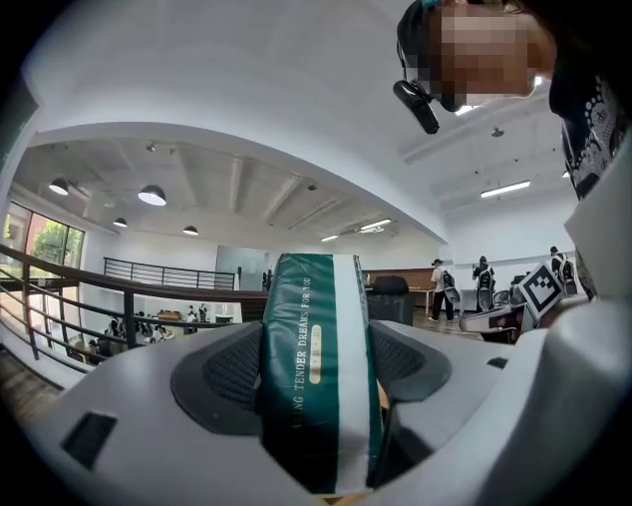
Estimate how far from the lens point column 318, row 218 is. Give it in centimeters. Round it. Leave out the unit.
581
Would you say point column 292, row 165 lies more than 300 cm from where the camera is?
no
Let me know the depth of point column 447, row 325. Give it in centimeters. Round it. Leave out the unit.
266
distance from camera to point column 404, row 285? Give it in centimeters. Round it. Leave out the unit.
127
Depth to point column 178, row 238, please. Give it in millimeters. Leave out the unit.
4839
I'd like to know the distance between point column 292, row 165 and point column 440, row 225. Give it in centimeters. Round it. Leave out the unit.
414
